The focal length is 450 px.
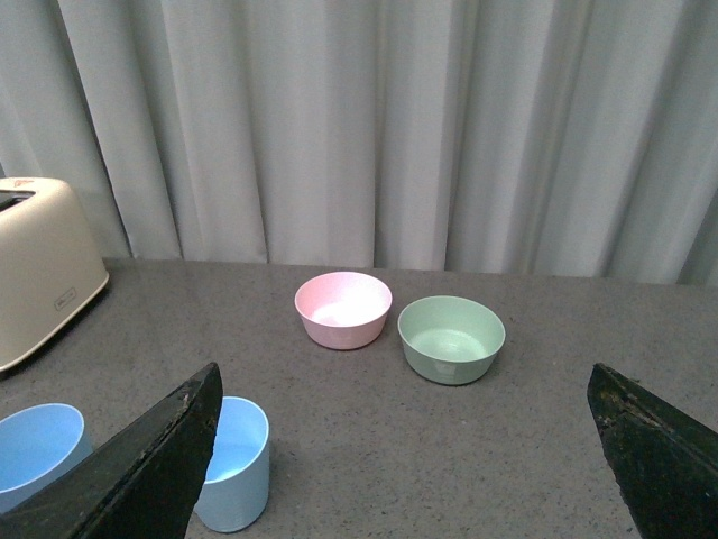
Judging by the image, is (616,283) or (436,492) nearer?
(436,492)

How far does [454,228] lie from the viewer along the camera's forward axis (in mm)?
702

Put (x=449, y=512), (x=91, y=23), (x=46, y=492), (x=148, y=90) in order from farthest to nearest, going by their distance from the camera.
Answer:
(x=148, y=90) > (x=91, y=23) > (x=449, y=512) > (x=46, y=492)

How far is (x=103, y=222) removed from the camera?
0.697 meters

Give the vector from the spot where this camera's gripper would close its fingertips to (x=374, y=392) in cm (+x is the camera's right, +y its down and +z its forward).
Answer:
(0.7, 10.3, 37.6)

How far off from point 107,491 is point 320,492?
350 mm

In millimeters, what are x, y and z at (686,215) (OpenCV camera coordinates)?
(471, -86, 638)

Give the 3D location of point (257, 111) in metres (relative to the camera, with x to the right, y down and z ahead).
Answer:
(-0.141, -0.225, 0.614)

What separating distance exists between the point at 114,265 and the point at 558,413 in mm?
674

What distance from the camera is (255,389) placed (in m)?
0.481

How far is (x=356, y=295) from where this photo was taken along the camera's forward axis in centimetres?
60.7

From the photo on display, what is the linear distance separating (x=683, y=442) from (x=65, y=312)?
2.121 ft

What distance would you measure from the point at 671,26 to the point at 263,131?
520mm

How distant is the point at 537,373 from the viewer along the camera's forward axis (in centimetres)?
50.0

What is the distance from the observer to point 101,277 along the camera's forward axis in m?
0.627

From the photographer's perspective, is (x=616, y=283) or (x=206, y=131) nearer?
(x=206, y=131)

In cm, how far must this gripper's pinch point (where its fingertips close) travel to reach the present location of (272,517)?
32.1

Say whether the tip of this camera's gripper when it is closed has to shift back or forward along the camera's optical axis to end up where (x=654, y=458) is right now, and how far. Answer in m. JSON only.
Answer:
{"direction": "back", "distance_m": 0.021}

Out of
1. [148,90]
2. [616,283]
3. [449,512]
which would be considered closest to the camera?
[449,512]

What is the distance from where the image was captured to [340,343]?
52.3cm

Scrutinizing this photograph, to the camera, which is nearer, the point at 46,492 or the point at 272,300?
the point at 46,492

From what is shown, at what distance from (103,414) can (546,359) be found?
0.488 m

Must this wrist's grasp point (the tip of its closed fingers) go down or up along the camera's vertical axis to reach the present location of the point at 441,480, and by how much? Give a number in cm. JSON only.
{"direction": "down", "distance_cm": 15.6}

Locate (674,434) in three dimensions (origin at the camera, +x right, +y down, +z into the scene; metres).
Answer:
(0.053, 0.027, 0.075)

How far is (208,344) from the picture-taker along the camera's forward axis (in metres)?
0.548

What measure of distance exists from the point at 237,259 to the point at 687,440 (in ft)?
2.303

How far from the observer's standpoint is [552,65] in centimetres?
56.0
